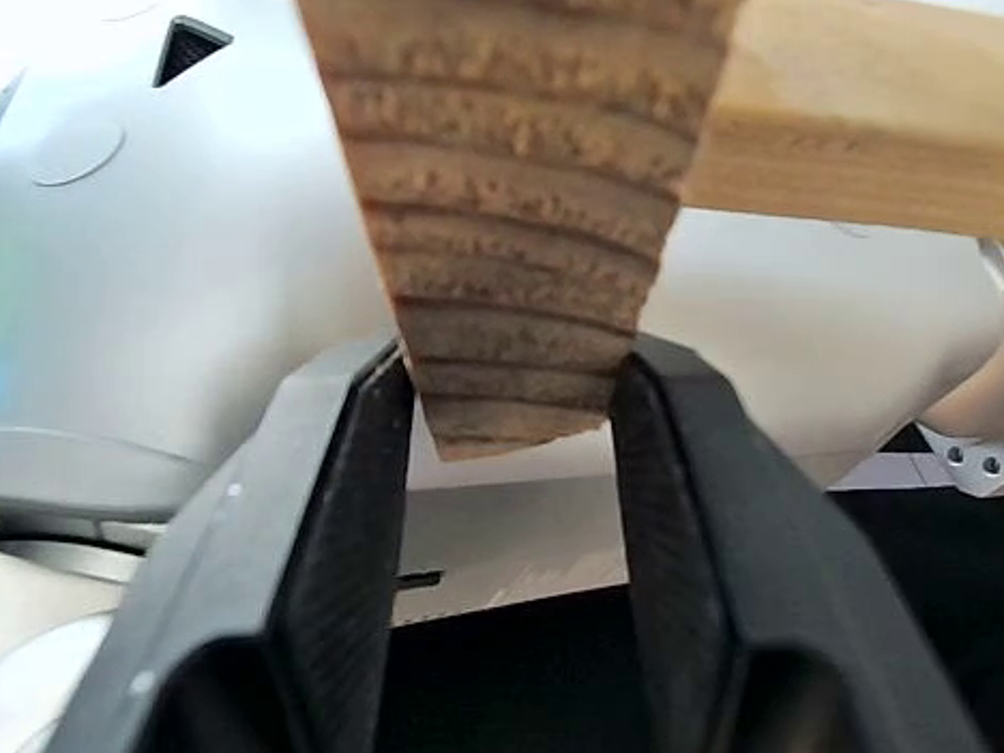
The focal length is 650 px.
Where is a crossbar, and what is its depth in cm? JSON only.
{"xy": [934, 121], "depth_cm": 8.4}
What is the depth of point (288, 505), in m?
0.062
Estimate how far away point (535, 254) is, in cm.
7.1
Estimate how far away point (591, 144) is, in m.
0.062
